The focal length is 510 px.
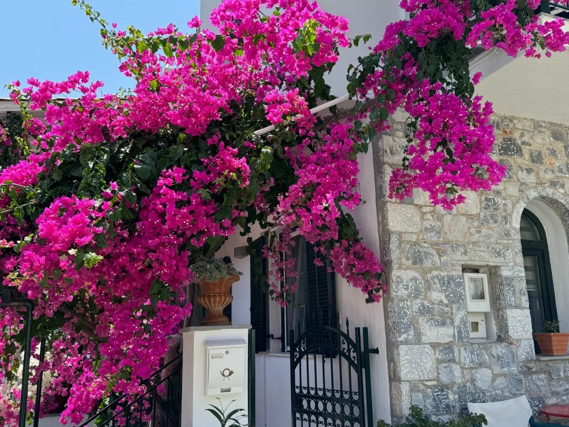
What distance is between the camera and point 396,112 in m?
4.57

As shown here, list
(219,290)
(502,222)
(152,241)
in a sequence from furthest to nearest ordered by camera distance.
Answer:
(502,222) → (219,290) → (152,241)

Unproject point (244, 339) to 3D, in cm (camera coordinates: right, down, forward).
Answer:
(-30, 93, 375)

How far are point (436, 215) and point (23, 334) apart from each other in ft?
11.4

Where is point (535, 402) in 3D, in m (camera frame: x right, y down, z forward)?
(2.23, 1.67, 4.50)

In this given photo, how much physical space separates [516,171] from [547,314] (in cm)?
152

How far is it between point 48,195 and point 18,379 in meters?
3.72

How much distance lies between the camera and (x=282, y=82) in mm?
3894

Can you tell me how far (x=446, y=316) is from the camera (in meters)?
4.25

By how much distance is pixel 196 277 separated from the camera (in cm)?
398

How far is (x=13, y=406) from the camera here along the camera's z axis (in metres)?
4.87

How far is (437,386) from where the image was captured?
404 cm

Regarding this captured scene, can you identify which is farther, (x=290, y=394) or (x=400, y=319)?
(x=290, y=394)

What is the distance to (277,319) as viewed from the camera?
20.5ft

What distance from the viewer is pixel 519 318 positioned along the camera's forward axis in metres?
4.58

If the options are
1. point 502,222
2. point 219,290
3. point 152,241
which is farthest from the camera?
point 502,222

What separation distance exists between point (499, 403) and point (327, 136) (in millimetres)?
2590

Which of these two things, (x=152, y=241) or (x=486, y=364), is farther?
(x=486, y=364)

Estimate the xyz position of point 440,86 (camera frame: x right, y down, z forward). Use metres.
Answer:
(1.04, -0.84, 3.38)

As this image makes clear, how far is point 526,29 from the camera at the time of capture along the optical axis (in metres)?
3.21

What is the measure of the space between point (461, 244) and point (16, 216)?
3504 millimetres

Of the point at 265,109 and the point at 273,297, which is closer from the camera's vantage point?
the point at 265,109

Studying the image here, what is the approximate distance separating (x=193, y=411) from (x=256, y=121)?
2069mm
